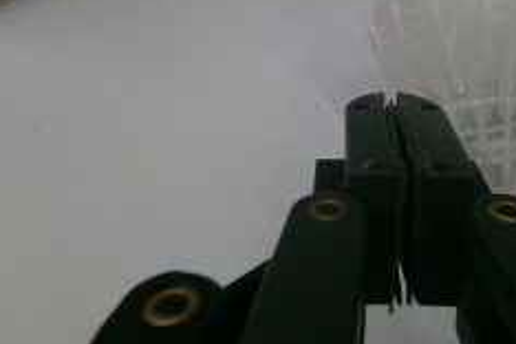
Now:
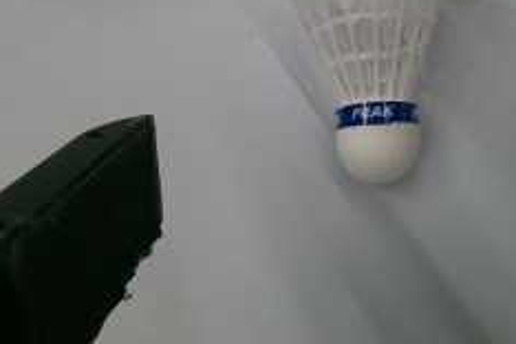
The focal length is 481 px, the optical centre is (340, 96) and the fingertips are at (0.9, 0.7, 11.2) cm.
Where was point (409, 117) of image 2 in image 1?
out of view
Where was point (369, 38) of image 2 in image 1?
[501, 125]
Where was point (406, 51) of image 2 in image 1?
out of view
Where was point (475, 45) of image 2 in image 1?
out of view
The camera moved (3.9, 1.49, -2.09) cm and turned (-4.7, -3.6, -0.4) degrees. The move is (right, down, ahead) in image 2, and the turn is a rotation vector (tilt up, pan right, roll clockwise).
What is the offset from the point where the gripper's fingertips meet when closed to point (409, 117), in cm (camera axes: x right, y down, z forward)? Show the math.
In image 1: out of view, so can't triangulate
Depth by eye ≈ 14.6 cm
Right of the camera = (x − centre x) × depth ÷ focal length = (409 − 340) × 14.6 ÷ 481 = 2.1 cm
Down from the camera = (y − centre y) × depth ÷ focal length = (117 − 96) × 14.6 ÷ 481 = 0.6 cm
Offset = (right, down, depth) − fingertips = (2.1, 0.6, 14.6) − (0.9, 0.7, 11.2) = (1.2, -0.1, 3.4) cm
If I closed now, would that point be between the fingertips? no
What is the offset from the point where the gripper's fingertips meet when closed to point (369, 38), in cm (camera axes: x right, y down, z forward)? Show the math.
In image 1: (501, 125)
Lens distortion: small
Without the rotation = (501, 125) rotated by (4.7, 3.6, 0.4) degrees = (535, 87)
Shift in x = 535 − 369 = 166 px
Pixels from centre = 535 − 340 = 195 px
Depth = (focal length × move right − pixels from centre × move ahead) ÷ shift = (481 × 3.9 − 195 × (-2.09)) ÷ 166 = (1875.9 − (-407.55)) ÷ 166 = 2283.45 ÷ 166 = 13.8 cm
Right of the camera = (x − centre x) × depth ÷ focal length = (369 − 340) × 13.8 ÷ 481 = 0.8 cm
Down from the camera = (y − centre y) × depth ÷ focal length = (38 − 96) × 13.8 ÷ 481 = -1.7 cm
Offset = (right, down, depth) − fingertips = (0.8, -1.7, 13.8) − (0.9, 0.7, 11.2) = (-0.1, -2.4, 2.6) cm
If I closed now, would that point be between the fingertips? no
